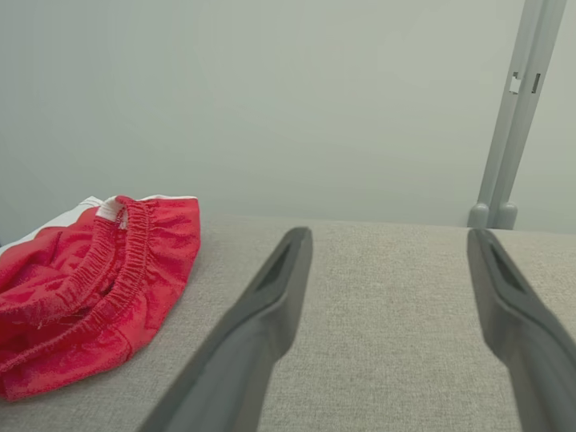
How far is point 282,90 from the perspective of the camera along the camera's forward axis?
64.7cm

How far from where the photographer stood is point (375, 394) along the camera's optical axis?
233 mm

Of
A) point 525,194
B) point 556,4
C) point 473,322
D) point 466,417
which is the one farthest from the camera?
point 525,194

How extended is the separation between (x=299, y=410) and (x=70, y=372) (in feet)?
0.443

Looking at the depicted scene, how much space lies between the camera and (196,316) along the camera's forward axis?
0.304 metres

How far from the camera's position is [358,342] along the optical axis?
269 millimetres

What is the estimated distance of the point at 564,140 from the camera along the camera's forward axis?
62.4 cm

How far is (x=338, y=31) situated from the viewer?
59.2cm

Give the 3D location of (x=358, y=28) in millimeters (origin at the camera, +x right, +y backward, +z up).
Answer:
(106, -585, 286)

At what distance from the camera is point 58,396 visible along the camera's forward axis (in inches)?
10.10

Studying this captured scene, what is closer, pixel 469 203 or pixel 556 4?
pixel 556 4

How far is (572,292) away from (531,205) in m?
0.472

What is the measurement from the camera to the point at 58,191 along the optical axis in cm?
78.1

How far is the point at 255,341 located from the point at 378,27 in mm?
608

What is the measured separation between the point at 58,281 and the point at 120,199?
7.4cm

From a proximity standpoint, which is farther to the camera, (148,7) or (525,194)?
(525,194)

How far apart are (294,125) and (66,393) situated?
20.04 inches

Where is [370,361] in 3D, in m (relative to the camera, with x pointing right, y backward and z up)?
(0.054, -0.254, -0.097)

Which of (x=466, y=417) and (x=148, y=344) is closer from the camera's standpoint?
(x=466, y=417)

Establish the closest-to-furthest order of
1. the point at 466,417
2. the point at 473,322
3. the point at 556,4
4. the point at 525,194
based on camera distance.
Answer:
the point at 466,417
the point at 473,322
the point at 556,4
the point at 525,194

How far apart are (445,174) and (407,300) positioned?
45.3 cm

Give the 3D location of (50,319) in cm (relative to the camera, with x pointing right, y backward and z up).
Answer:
(-12.8, -24.2, -5.7)

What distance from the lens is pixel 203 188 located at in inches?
29.53
